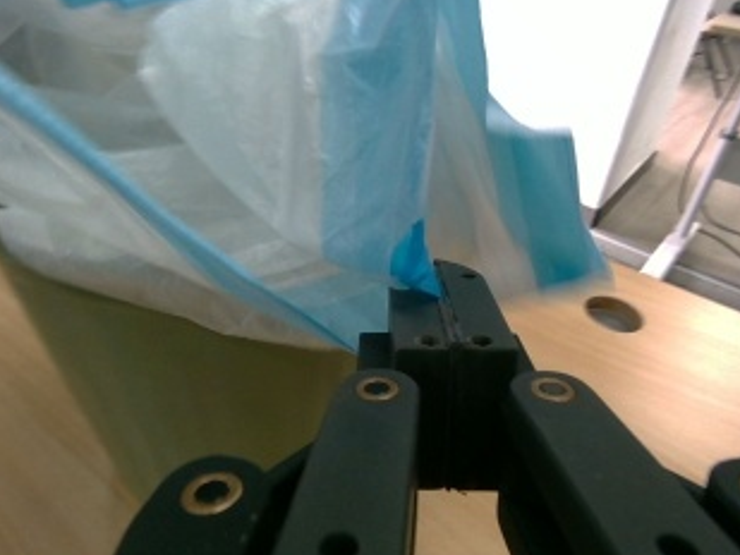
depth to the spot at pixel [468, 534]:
282 millimeters
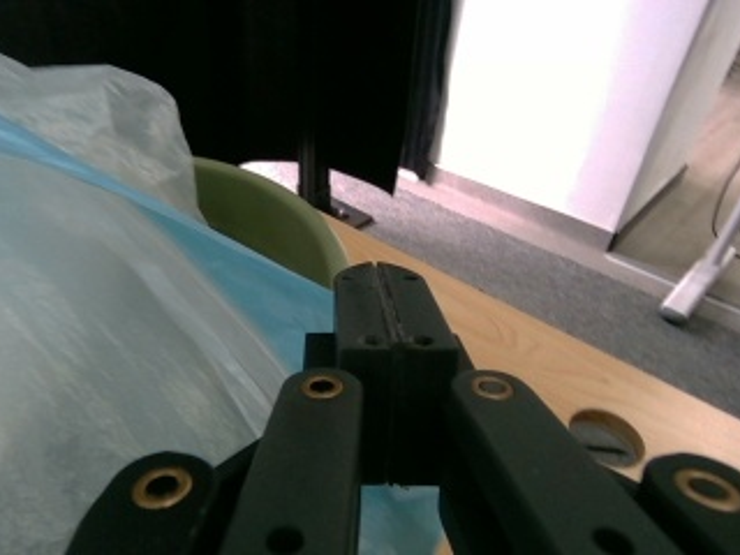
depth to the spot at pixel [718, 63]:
1707 millimeters
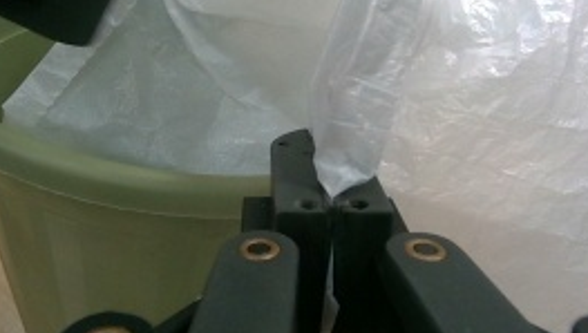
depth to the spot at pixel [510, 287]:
123 millimeters
